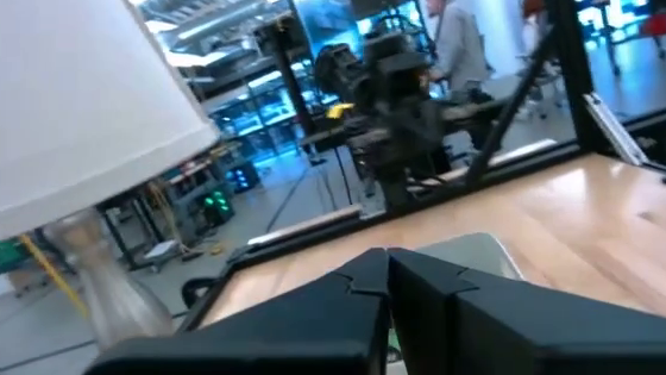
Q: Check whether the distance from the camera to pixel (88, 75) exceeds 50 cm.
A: No
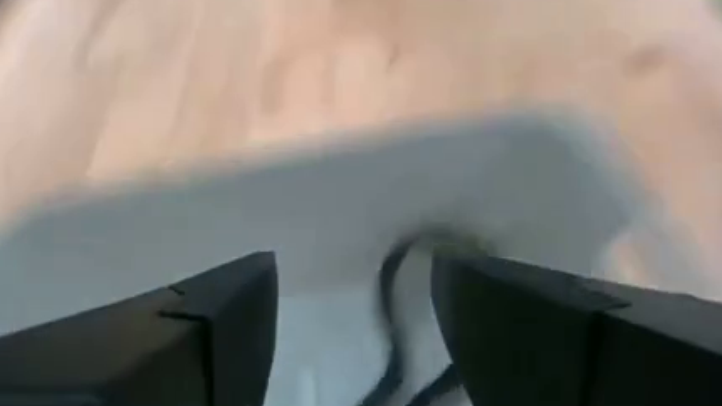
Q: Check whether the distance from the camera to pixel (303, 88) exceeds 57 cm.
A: No
